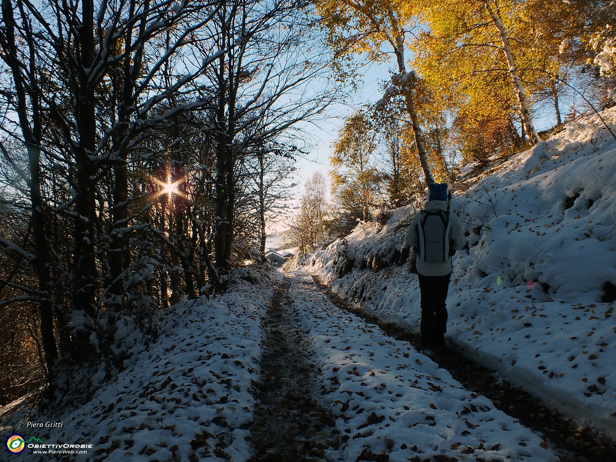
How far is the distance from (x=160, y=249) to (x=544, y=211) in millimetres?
9976

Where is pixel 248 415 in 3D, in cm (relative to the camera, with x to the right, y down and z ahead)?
(-75, 233, 358)

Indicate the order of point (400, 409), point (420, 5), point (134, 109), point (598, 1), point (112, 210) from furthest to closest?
1. point (420, 5)
2. point (598, 1)
3. point (112, 210)
4. point (134, 109)
5. point (400, 409)

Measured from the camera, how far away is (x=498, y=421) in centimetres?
308

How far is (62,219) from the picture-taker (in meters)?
8.39

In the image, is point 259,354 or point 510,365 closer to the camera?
point 510,365

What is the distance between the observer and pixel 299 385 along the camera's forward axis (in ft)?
14.6

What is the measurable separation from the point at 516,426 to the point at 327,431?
2022mm

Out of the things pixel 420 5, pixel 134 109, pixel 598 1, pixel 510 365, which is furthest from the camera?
pixel 420 5

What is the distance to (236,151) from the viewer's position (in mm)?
10200

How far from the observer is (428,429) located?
2933 mm

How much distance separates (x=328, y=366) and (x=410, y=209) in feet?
35.7

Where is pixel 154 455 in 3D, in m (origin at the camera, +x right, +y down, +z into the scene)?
(-1.47, 2.14, 2.72)

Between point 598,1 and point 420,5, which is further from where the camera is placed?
point 420,5

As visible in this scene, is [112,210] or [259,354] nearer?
[259,354]

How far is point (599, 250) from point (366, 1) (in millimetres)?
11487

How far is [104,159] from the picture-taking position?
5130mm

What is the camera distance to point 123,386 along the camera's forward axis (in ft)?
15.3

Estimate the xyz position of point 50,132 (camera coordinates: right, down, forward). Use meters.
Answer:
(-6.37, -2.43, 7.07)

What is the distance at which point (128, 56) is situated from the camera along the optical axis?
5.90 metres

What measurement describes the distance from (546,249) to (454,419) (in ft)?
14.1

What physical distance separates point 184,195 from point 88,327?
479 cm

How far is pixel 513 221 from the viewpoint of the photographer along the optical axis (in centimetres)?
709
